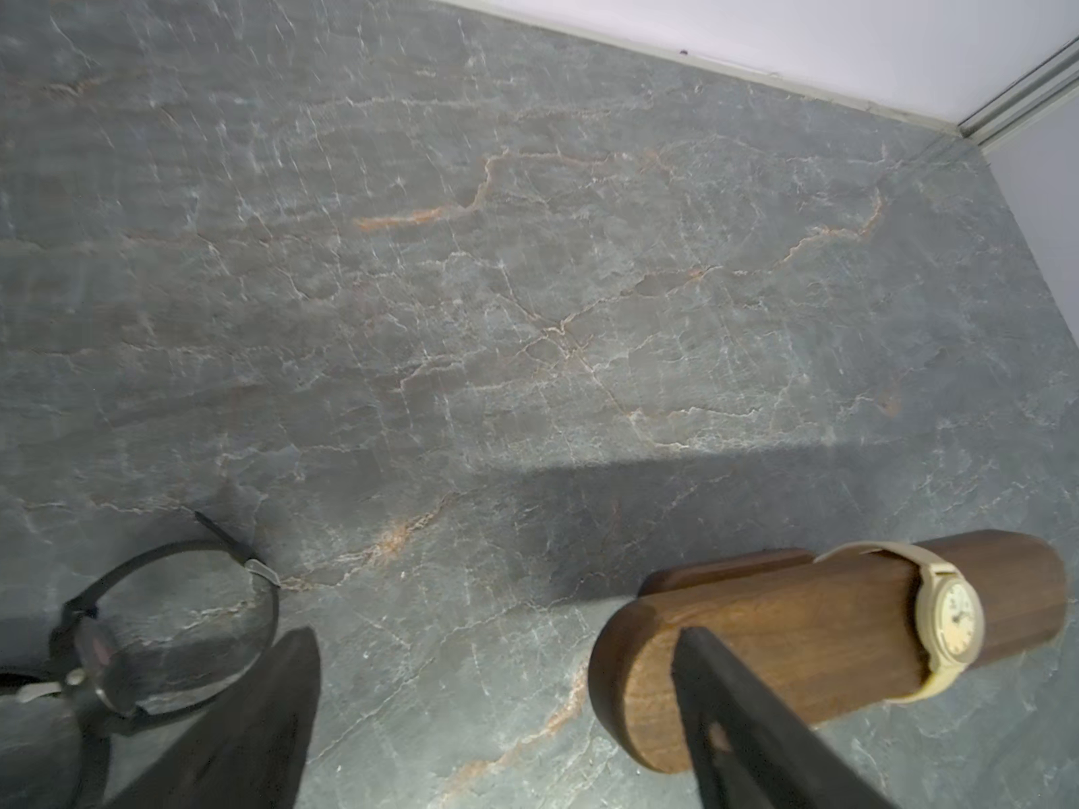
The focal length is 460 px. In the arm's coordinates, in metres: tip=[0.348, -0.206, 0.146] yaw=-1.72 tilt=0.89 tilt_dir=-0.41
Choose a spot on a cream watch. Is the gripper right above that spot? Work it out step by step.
Cream watch: pixel (947, 613)
Going straight down, the gripper lands at: (402, 621)
Gap right in the picture ≈ 0.205 m
Gap up in the picture ≈ 0.003 m
Picture right, in the arm's axes = (cos(yaw), sin(yaw)) = (cos(-1.72), sin(-1.72)) = (-0.149, -0.989)
Picture up, in the arm's axes = (-sin(yaw), cos(yaw)) = (0.989, -0.149)
Move = gap right × picture right + gap up × picture up = 0.205 × (-0.149, -0.989) + 0.003 × (0.989, -0.149) = (-0.028, -0.203) m
New position = tip + move = (0.348, -0.206) + (-0.028, -0.203) = (0.320, -0.409) m
Distance to move = √((-0.028)² + (-0.203)²) = 0.205 m
Lined up (within 0.02 m)? 0.205 ≥ 0.02, so no
